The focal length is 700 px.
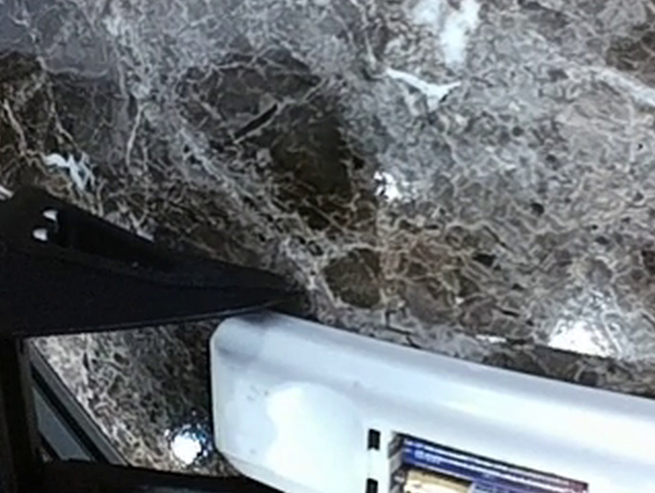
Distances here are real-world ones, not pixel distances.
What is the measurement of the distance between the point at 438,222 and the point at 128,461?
0.161 metres

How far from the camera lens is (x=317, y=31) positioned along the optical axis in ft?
0.552

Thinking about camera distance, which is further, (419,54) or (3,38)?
(3,38)

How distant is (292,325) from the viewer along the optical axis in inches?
6.94

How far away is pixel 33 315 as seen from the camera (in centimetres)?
14.0

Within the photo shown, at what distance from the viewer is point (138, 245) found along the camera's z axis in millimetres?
175

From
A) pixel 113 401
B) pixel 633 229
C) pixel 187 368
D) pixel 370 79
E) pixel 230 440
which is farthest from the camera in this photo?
pixel 113 401

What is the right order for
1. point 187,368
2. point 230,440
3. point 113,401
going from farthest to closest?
1. point 113,401
2. point 187,368
3. point 230,440

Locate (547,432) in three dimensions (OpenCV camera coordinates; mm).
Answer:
(44, 39, 136)

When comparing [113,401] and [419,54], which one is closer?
[419,54]

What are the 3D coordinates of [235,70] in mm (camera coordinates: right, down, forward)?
(-25, -47, 186)

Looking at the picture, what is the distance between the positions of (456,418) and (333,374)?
0.032 m

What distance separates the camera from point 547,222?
0.145 metres

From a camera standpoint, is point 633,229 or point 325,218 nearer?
point 633,229

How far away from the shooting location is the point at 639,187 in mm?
133

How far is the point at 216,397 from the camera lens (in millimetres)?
187

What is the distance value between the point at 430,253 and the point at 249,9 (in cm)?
8.0

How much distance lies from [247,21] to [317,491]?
4.85 inches

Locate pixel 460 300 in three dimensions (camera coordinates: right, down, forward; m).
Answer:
(0.031, 0.013, 0.161)

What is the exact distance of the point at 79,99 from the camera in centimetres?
22.7

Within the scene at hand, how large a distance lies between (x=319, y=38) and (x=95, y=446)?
185mm

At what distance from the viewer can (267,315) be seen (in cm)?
18.2

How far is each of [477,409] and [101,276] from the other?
0.085 metres
